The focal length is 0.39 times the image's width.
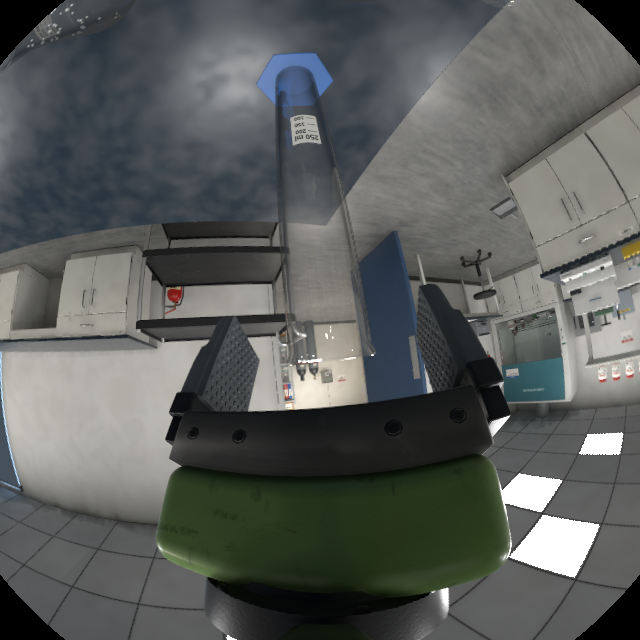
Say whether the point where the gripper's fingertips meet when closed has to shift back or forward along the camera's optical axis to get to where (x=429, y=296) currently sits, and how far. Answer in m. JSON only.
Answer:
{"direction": "back", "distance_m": 0.028}

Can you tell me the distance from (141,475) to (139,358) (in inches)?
48.90

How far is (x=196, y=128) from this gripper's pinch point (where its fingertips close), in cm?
29.9

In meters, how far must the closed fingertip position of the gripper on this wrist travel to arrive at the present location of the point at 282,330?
1.32

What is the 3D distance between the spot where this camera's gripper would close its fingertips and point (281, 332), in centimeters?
135.2

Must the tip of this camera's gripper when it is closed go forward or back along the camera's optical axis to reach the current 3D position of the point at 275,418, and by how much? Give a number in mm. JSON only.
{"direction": "back", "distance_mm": 65}

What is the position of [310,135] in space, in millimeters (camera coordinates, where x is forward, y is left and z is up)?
(128, 6, 119)

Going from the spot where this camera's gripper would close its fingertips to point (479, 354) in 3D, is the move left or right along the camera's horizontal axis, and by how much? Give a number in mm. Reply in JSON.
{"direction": "right", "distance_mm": 51}

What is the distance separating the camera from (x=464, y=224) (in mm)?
1949

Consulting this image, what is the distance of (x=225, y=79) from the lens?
15.7 centimetres

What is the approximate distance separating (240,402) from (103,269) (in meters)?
2.17

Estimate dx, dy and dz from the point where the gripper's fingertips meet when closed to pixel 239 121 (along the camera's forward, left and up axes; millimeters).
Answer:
(89, 103, 246)

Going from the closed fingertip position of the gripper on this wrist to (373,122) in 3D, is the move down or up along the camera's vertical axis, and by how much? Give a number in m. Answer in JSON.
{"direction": "up", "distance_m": 0.261}

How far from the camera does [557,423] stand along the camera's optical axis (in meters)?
2.42

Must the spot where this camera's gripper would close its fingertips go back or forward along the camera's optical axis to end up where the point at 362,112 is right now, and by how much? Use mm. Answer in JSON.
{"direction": "forward", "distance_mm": 96}

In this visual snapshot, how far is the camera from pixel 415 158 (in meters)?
1.17

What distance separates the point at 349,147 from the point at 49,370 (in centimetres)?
339.3

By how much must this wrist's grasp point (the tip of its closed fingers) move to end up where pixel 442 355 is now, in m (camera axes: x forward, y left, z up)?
(-0.042, -0.044, -0.010)

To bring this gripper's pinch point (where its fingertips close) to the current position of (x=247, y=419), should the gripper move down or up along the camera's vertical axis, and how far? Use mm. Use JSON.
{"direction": "down", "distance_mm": 26}

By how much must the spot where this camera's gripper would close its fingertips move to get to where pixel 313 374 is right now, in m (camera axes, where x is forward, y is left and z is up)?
(5.483, 0.156, -1.258)
